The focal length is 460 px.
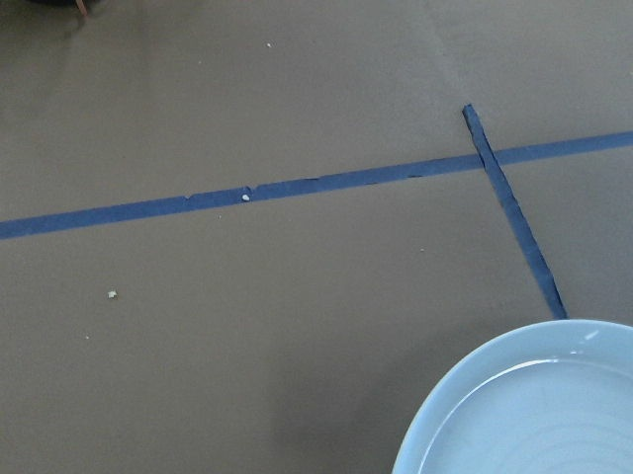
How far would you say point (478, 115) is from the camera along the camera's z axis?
0.909 feet

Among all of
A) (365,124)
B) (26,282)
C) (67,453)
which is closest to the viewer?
(67,453)

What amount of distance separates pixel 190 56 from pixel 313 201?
0.405 feet

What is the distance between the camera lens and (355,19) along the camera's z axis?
304 millimetres

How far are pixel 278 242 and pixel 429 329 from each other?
84 millimetres

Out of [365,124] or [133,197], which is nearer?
[133,197]

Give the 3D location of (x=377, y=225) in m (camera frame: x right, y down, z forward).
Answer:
(0.031, -0.007, 0.239)

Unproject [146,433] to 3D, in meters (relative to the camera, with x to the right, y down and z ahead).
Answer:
(-0.070, 0.080, 0.190)

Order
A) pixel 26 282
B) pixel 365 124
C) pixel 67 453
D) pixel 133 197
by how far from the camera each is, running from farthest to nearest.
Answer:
pixel 365 124
pixel 133 197
pixel 26 282
pixel 67 453

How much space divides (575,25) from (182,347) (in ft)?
1.090

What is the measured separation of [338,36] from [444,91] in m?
0.077

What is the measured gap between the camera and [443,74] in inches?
11.38

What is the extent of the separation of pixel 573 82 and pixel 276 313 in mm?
243

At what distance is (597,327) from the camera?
0.649 feet

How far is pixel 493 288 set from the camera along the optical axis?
0.229 m

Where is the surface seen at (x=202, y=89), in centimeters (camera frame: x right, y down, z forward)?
(-6.7, -8.8, 26.9)

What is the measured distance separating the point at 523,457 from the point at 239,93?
234 mm

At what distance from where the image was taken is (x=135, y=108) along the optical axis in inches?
10.21

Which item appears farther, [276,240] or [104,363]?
[276,240]

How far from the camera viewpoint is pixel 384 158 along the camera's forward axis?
25.8 centimetres

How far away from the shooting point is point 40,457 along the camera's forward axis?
183 millimetres

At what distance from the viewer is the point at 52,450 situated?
0.184m

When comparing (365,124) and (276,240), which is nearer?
(276,240)
